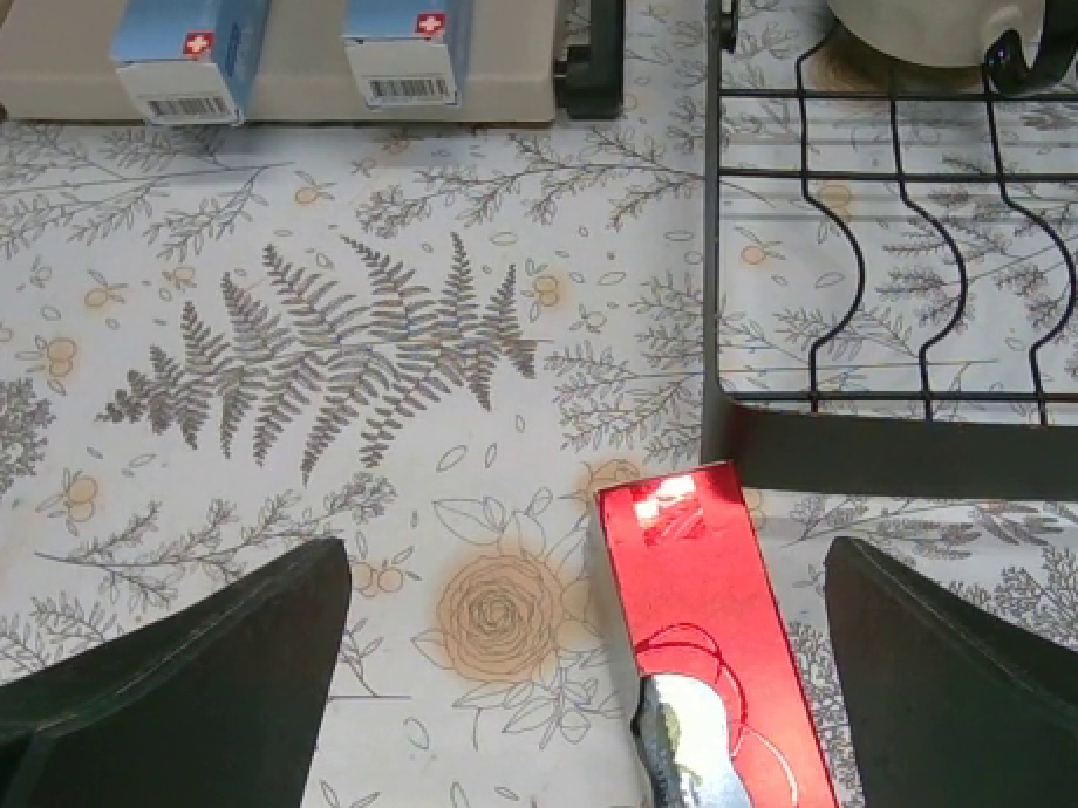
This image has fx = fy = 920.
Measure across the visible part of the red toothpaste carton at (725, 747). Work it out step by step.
True span ≈ 4.5 cm
Opposite edges: (646, 769), (811, 725)
Span in the image = √((811 - 646)² + (769 - 725)²) = 171 px
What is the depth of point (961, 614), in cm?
10.8
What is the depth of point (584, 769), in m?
0.272
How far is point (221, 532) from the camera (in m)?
0.307
